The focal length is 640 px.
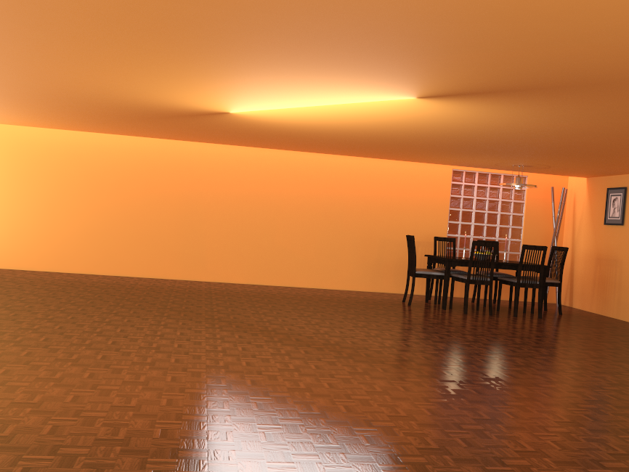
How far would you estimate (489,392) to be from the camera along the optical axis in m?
3.65

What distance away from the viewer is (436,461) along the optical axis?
8.19 feet

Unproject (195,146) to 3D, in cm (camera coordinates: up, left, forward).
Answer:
(113, 150, 810)

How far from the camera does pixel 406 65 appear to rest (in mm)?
3318

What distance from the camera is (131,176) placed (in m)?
7.97

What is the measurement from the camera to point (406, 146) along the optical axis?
6.62m

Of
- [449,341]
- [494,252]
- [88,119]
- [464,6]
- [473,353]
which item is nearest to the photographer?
[464,6]

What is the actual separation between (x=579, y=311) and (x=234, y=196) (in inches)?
181

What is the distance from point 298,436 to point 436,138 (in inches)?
152

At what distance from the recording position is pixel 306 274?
8.40m

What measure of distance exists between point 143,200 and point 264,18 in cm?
568

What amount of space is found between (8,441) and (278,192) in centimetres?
616

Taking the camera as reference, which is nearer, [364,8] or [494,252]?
[364,8]

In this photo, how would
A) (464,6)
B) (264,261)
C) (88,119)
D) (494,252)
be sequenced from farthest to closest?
(264,261), (494,252), (88,119), (464,6)

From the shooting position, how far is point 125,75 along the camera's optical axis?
13.3ft

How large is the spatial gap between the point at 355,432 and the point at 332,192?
19.1ft

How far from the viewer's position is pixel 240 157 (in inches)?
323

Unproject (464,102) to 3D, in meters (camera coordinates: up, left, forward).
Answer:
(0.86, -0.96, 4.17)

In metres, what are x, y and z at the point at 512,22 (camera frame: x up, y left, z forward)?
(0.83, -0.77, 2.54)

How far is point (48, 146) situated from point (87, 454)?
6.34 m

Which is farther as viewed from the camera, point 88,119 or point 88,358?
point 88,119

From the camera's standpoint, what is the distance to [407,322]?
6099 millimetres

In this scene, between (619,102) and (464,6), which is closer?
(464,6)
